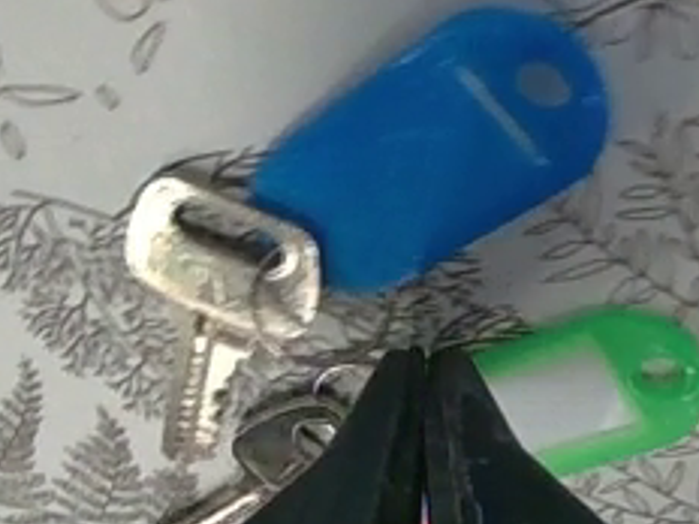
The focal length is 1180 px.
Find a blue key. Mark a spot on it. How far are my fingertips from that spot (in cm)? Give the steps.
Where the fingertips would meet: pixel (430, 369), depth ≈ 14.9 cm
Blue key: pixel (480, 118), depth ≈ 12.3 cm
Forward = object depth − fingertip depth = 12.3 − 14.9 = -2.6 cm
Right of the fingertips ≈ 0.5 cm
Down from the fingertips ≈ -2.9 cm
Total distance = √(forward² + right² + down²) = √((-2.6)² + 0.5² + (-2.9)²) = 3.9 cm
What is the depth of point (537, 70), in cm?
11.9
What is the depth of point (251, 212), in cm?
13.9
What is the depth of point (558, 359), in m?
0.15
